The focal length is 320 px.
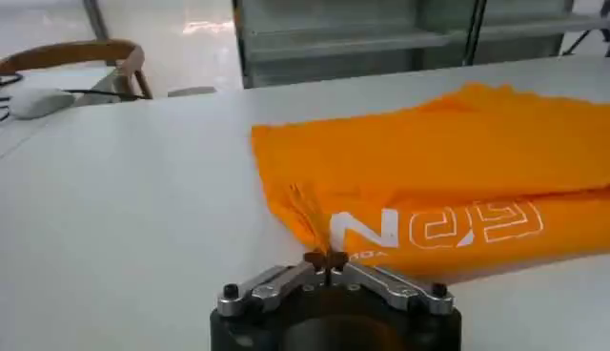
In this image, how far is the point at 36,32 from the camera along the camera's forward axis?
157.4 centimetres

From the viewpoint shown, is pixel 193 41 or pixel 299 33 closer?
pixel 299 33

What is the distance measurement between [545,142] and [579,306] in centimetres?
27.2

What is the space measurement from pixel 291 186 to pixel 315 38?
4.166 feet

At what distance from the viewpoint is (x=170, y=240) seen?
27.7 centimetres

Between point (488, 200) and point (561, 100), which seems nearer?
point (488, 200)

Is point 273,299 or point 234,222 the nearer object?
point 273,299

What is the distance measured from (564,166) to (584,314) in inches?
8.43

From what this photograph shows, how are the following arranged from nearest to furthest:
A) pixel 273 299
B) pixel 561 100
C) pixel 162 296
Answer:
1. pixel 273 299
2. pixel 162 296
3. pixel 561 100

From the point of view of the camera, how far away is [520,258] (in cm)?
23.4

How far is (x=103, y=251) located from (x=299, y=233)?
17.1 cm

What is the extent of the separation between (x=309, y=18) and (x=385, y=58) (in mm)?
466

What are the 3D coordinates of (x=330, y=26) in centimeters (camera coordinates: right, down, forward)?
(12.3, -77.7, 159.0)

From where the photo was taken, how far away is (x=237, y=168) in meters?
0.380

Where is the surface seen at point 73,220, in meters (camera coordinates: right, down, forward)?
(-0.228, 0.041, 0.306)

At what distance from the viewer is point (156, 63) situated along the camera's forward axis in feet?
5.680

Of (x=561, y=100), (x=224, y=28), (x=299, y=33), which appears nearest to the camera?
(x=561, y=100)

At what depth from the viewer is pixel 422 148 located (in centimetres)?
38.9

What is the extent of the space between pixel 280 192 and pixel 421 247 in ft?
0.474

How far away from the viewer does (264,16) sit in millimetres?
1510

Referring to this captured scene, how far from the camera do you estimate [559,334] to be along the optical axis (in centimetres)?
19.2

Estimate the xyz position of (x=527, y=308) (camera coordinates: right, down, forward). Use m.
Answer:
(0.148, 0.086, 0.208)

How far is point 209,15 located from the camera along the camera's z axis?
164.5 centimetres
